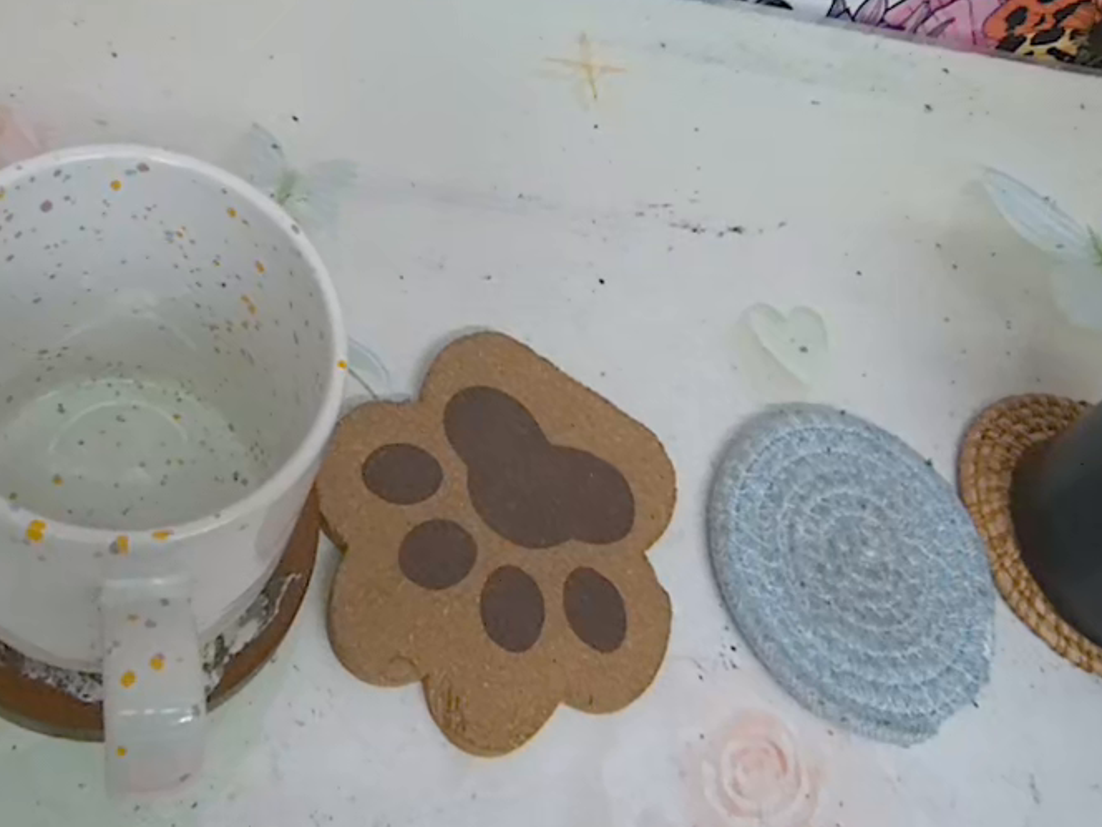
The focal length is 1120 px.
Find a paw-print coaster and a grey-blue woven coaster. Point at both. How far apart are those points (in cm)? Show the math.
Paw-print coaster: at (495, 540), depth ≈ 34.0 cm
Grey-blue woven coaster: at (847, 577), depth ≈ 37.1 cm
Offset in the image plane ≈ 11.9 cm
Depth offset = 37.1 - 34.0 = 3.1 cm
Distance = √(offset in the image plane² + depth offset²) = √(11.9² + 3.1²) = 12.3 cm
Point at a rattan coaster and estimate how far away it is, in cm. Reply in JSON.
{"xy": [994, 464], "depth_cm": 41.8}
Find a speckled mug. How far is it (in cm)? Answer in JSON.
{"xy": [117, 386], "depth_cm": 31.2}
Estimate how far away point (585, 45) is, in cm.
48.0
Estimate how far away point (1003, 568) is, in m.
0.394
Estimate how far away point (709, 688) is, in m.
0.343
